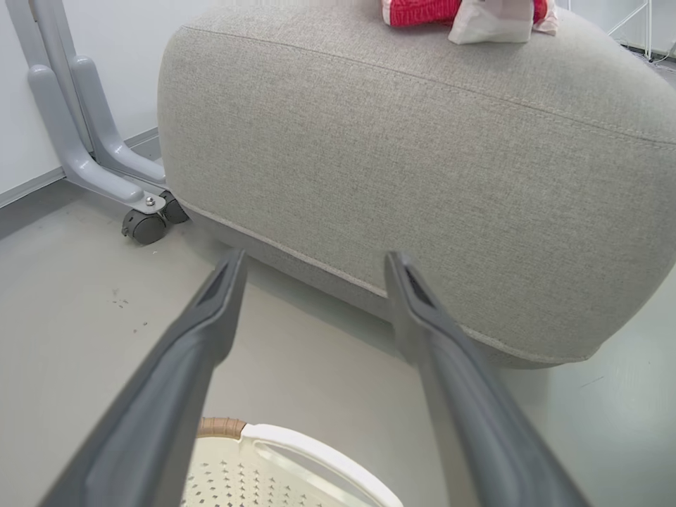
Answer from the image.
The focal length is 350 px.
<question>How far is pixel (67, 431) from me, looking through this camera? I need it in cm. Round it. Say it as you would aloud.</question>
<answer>Thirty-two centimetres</answer>
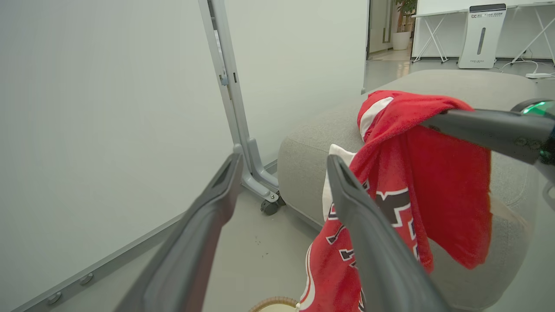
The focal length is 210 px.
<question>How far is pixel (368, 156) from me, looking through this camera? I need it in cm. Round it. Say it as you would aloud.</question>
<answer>Sixteen centimetres</answer>
